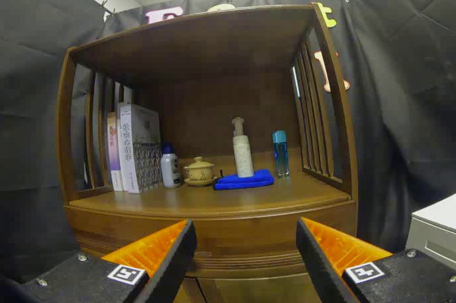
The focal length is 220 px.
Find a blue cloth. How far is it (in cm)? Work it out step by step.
Location: (263, 179)
Edge pixels: (214, 185), (272, 175)
Apparent span = sqrt((272 - 214)^2 + (185 - 175)^2) = 59 px
Real span ≈ 13.7 cm
Depth = focal length * real span / apparent span = 220 * 13.7 / 59 = 51.1 cm
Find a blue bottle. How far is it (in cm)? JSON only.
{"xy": [281, 149], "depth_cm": 58.3}
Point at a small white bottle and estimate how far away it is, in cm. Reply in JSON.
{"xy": [239, 139], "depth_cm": 60.0}
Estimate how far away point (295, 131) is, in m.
0.683
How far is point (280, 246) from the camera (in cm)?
28.2
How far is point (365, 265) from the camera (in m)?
0.064
